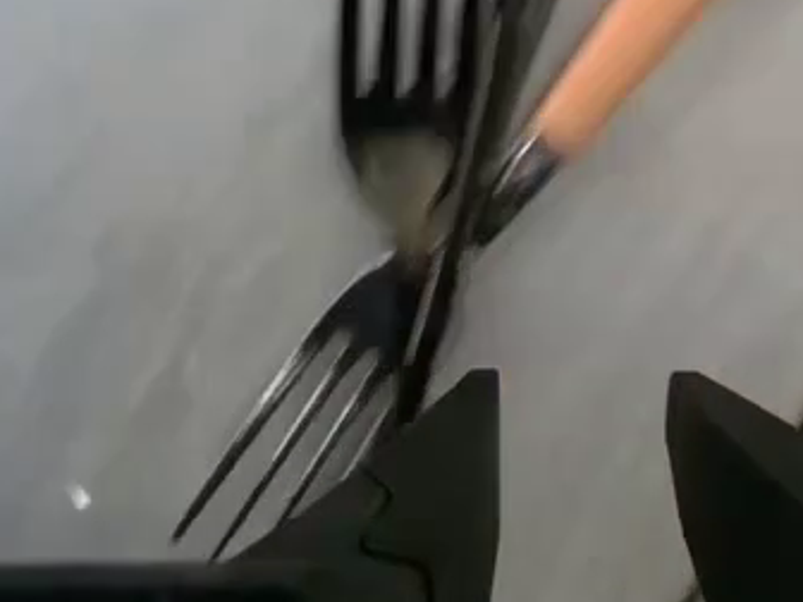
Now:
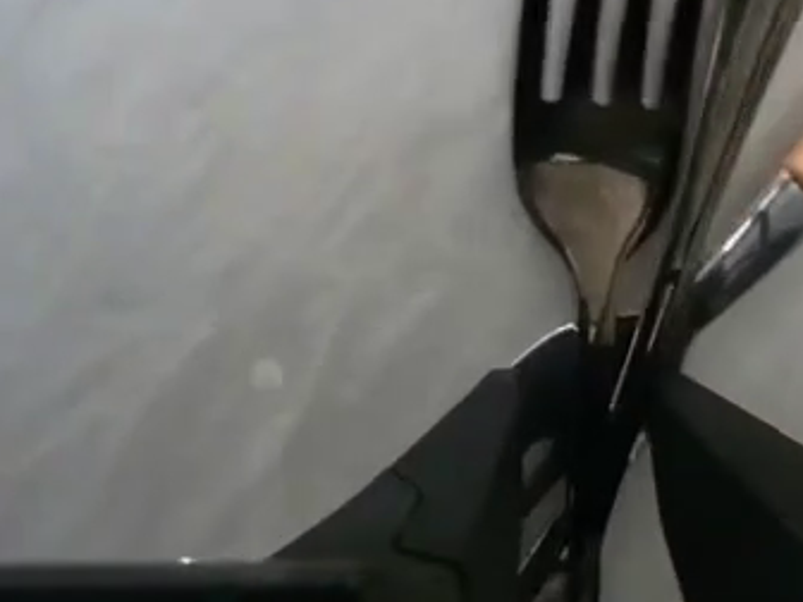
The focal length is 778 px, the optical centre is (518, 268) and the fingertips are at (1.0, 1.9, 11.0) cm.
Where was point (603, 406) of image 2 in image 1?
[410, 320]
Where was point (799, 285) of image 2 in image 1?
[552, 217]
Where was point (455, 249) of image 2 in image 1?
[291, 207]
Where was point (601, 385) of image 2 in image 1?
[413, 305]
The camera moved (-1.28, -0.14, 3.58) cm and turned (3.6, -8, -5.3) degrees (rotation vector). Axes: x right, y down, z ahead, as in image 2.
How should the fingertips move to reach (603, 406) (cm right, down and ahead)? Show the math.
In image 1: (410, 320)
Lens distortion: small
Without the rotation = (410, 320) rotated by (-3.6, 8, 5.3) degrees = (512, 363)
Shift in x = 512 - 603 = -91 px
Pixels from centre = 512 - 518 = -6 px
Depth = (focal length * move right - pixels from centre * move ahead) / shift = (778 * (-1.28) - (-6) * 3.58) / (-91) = (-995.84 - (-21.48)) / (-91) = -974.36 / (-91) = 10.7 cm
Right of the camera = (x - centre x) * depth / focal length = (603 - 518) * 10.7 / 778 = 1.2 cm
Down from the camera = (y - centre y) * depth / focal length = (406 - 268) * 10.7 / 778 = 1.9 cm
Offset = (right, down, depth) - fingertips = (1.2, 1.9, 10.7) - (1.0, 1.9, 11.0) = (0.2, 0.0, -0.3) cm
Between the fingers? yes
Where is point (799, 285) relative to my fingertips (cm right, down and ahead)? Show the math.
In image 1: (552, 217)
Lens distortion: small
Without the rotation = (552, 217) rotated by (-3.6, 8, 5.3) degrees = (664, 274)
Shift in x = 664 - 799 = -135 px
Pixels from centre = 664 - 518 = 146 px
Depth = (focal length * move right - pixels from centre * move ahead) / shift = (778 * (-1.28) - 146 * 3.58) / (-135) = (-995.84 - 522.68) / (-135) = -1518.52 / (-135) = 11.2 cm
Right of the camera = (x - centre x) * depth / focal length = (799 - 518) * 11.2 / 778 = 4.0 cm
Down from the camera = (y - centre y) * depth / focal length = (285 - 268) * 11.2 / 778 = 0.2 cm
Offset = (right, down, depth) - fingertips = (4.0, 0.2, 11.2) - (1.0, 1.9, 11.0) = (3.0, -1.7, 0.2) cm
Between the fingers? maybe
